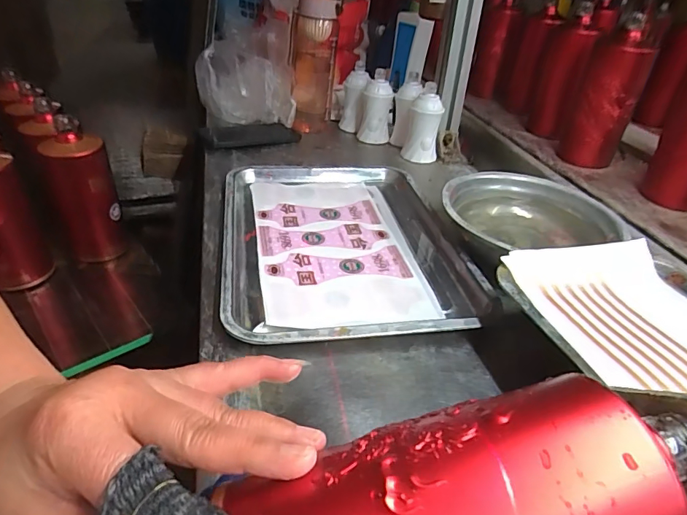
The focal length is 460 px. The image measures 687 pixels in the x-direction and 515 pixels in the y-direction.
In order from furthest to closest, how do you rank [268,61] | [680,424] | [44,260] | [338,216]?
1. [268,61]
2. [44,260]
3. [338,216]
4. [680,424]

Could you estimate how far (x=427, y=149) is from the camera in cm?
74.1

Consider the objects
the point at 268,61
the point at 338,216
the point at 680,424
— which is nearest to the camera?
the point at 680,424

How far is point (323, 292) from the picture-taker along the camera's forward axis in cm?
44.3

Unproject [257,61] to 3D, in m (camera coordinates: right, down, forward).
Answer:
(-0.152, -0.348, 0.810)

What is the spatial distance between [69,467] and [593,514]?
7.43 inches

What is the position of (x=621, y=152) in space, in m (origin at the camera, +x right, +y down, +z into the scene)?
(0.474, -0.180, 0.776)

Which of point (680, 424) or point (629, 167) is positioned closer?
point (680, 424)

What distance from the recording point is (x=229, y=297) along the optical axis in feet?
1.329

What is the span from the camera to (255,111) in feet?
2.674

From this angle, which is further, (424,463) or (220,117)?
(220,117)

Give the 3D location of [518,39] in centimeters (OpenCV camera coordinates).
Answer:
(34.8, -43.2, 90.3)

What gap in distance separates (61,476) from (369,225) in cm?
43.5

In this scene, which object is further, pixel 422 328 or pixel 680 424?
pixel 422 328

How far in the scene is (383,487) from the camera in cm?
16.9

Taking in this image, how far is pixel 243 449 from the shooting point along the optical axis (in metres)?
0.182

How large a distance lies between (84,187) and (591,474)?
674mm

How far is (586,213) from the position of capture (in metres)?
0.560

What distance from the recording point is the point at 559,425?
0.594ft

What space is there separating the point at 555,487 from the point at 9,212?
678 millimetres

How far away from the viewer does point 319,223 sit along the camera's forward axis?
55.9 cm

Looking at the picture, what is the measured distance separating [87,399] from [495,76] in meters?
1.040

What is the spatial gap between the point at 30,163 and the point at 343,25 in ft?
2.235
